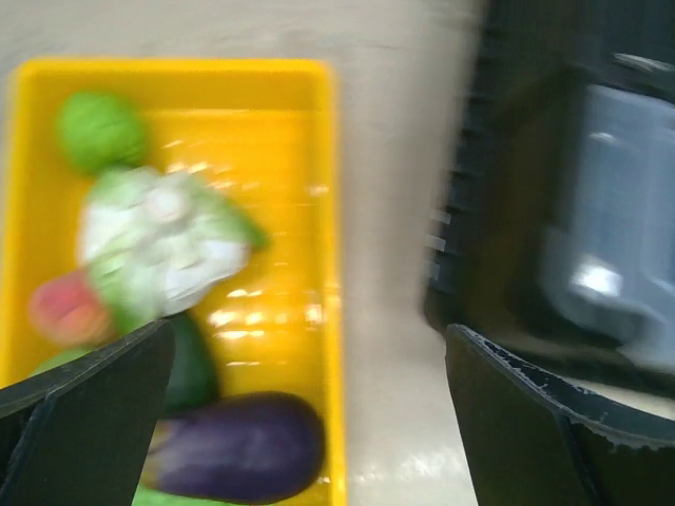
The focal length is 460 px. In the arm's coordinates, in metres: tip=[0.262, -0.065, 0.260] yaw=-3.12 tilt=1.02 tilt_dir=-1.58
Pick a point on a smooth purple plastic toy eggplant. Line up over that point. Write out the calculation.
Smooth purple plastic toy eggplant: at (236, 452)
Spot straight below the gripper: (305, 336)
Gap right in the picture ≈ -0.044 m
Gap up in the picture ≈ -0.075 m
Picture right, in the arm's axes = (cos(yaw), sin(yaw)) = (cos(-3.12), sin(-3.12)) = (-1.000, -0.022)
Picture up, in the arm's axes = (-sin(yaw), cos(yaw)) = (0.022, -1.000)
Move = gap right × picture right + gap up × picture up = -0.044 × (-1.000, -0.022) + (-0.075) × (0.022, -1.000) = (0.042, 0.076) m
Goal = tip + move = (0.262, -0.065) + (0.042, 0.076) = (0.304, 0.011) m
Length of the move = √(0.042² + 0.076²) = 0.087 m
Lined up before the move (within 0.02 m)? 0.087 ≥ 0.02, so no
